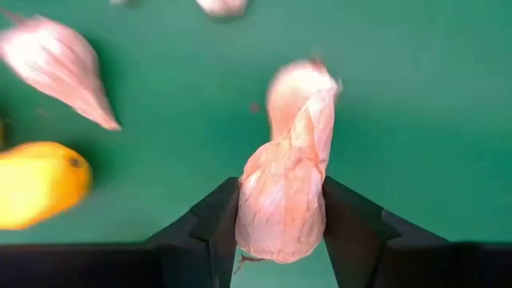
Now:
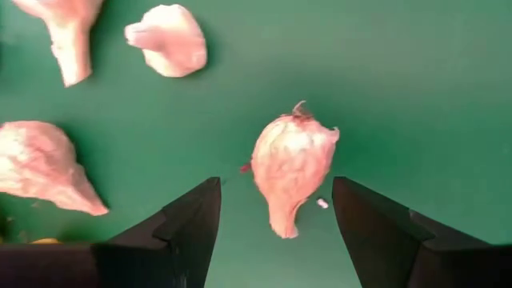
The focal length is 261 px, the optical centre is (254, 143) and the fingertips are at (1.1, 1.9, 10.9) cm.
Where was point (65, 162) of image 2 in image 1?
[91, 70]
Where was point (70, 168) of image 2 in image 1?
[95, 78]
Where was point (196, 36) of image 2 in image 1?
out of view
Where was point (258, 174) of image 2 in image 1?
[272, 106]
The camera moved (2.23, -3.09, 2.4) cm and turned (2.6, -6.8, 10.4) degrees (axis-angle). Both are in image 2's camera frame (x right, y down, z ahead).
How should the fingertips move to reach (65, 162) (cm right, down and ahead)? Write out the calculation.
In image 1: (91, 70)
Lens distortion: small
Without the rotation = (91, 70) rotated by (-2.6, 6.8, -10.4) degrees = (124, 112)
Disparity in x = 124 - 65 = 59 px
Pixels from centre = 124 - 254 = -130 px
Depth = (focal length * move right - pixels from centre * move ahead) / disparity = (261 * 2.23 - (-130) * 2.4) / 59 = (582.03 - (-312)) / 59 = 894.03 / 59 = 15.2 cm
Right of the camera = (x - centre x) * depth / focal length = (65 - 254) * 15.2 / 261 = -11.0 cm
Down from the camera = (y - centre y) * depth / focal length = (162 - 143) * 15.2 / 261 = 1.1 cm
From the fingertips = (right, down, depth) - fingertips = (-11.0, 1.1, 15.2) - (1.1, 1.9, 10.9) = (-12.1, -0.8, 4.3) cm
Would closing now pinch that exact spot? no
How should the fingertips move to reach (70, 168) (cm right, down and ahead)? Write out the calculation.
In image 1: (95, 78)
Lens distortion: small
Without the rotation = (95, 78) rotated by (-2.6, 6.8, -10.4) degrees = (128, 119)
Disparity in x = 128 - 70 = 58 px
Pixels from centre = 128 - 254 = -126 px
Depth = (focal length * move right - pixels from centre * move ahead) / disparity = (261 * 2.23 - (-126) * 2.4) / 58 = (582.03 - (-302.4)) / 58 = 884.43 / 58 = 15.2 cm
Right of the camera = (x - centre x) * depth / focal length = (70 - 254) * 15.2 / 261 = -10.7 cm
Down from the camera = (y - centre y) * depth / focal length = (168 - 143) * 15.2 / 261 = 1.5 cm
From the fingertips = (right, down, depth) - fingertips = (-10.7, 1.5, 15.2) - (1.1, 1.9, 10.9) = (-11.8, -0.4, 4.3) cm
Would closing now pinch that exact spot? no
